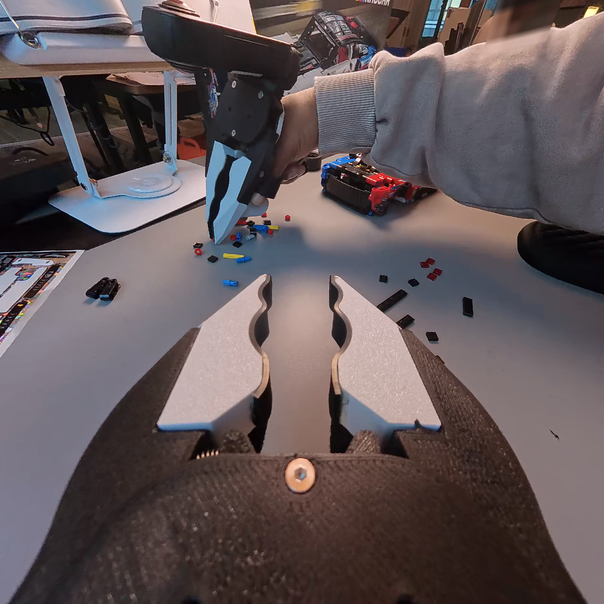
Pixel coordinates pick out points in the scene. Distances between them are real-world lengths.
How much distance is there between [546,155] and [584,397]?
0.202m

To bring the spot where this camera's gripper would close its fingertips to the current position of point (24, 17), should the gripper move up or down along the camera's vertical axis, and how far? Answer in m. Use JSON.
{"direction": "up", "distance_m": 0.205}

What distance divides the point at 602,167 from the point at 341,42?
535 mm

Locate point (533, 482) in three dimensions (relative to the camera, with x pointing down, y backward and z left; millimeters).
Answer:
(107, -151, -138)

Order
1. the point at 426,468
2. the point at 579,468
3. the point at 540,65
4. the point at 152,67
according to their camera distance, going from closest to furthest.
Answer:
the point at 426,468
the point at 579,468
the point at 540,65
the point at 152,67

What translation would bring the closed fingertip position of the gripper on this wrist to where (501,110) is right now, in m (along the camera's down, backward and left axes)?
(-0.153, -0.068, -0.174)

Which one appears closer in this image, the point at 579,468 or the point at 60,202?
the point at 579,468

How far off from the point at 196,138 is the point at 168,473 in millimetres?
2315

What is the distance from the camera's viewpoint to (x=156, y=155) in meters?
1.984

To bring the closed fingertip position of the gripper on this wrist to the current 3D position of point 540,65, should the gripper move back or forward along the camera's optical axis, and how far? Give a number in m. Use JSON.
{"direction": "forward", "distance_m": 0.050}

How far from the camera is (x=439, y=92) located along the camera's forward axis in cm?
23.0

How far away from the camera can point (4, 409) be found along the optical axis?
16.3 cm

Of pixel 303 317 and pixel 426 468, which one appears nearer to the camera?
pixel 426 468

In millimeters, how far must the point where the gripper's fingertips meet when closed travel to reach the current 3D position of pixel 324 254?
155

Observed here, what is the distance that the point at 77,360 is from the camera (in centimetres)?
19.0

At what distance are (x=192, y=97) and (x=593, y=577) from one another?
1.911 m

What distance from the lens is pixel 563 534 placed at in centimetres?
13.5

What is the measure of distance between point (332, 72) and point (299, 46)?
0.091m

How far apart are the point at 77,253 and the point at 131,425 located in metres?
0.308

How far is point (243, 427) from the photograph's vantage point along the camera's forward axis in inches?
2.75

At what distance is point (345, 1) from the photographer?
1.548ft

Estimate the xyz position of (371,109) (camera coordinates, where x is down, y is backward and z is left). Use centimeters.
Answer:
(-19.1, -25.1, -6.8)

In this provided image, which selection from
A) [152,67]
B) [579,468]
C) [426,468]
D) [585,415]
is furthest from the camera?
[152,67]

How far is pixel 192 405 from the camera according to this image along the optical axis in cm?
6.7

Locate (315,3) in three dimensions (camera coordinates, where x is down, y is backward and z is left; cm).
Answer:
(-52.7, -44.8, -2.4)

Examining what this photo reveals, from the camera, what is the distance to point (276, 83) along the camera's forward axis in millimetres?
221

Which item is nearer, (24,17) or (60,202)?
(24,17)
